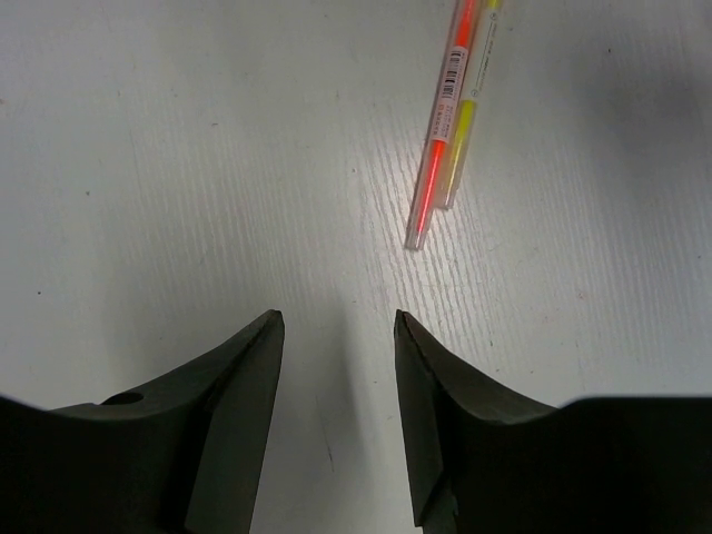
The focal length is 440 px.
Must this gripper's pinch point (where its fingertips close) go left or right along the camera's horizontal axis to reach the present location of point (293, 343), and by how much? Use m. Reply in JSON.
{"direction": "left", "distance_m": 0.024}

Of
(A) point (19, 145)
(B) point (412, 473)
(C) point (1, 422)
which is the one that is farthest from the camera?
(A) point (19, 145)

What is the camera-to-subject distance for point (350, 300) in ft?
0.703

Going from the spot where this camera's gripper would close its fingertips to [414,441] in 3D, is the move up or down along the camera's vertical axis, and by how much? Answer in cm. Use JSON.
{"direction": "down", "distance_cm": 2.3}

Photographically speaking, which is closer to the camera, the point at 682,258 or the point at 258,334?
the point at 258,334

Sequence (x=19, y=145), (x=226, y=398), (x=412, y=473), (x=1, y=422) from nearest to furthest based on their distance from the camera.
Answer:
(x=1, y=422), (x=226, y=398), (x=412, y=473), (x=19, y=145)

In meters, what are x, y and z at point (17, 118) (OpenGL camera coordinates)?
(-0.165, 0.075, -0.209)

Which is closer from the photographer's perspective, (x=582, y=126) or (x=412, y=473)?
(x=412, y=473)

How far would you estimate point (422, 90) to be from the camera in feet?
0.717

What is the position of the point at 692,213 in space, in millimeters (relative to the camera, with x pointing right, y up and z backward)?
(176, 32, -225)

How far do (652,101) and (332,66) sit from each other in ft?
0.551

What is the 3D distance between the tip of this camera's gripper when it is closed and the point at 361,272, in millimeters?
68

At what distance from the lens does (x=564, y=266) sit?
8.68 inches

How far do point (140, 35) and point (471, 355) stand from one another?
0.748 ft

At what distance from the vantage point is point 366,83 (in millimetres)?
217

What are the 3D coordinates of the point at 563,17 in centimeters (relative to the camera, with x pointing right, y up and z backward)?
(10.8, 13.3, -22.4)

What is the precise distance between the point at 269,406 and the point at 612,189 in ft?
0.660

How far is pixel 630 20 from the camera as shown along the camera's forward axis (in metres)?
0.226

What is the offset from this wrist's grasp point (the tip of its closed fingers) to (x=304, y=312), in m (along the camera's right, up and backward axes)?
(-0.019, -0.002, -0.064)

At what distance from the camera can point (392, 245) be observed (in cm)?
21.6

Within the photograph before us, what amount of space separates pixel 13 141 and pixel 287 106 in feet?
0.438

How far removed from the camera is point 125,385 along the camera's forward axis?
0.684 ft

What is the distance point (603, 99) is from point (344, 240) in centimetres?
15.4

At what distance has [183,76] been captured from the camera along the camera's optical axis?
8.39 inches

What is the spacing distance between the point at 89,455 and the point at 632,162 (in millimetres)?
259

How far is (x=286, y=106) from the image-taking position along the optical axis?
8.47 inches

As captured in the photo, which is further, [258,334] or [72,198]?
[72,198]
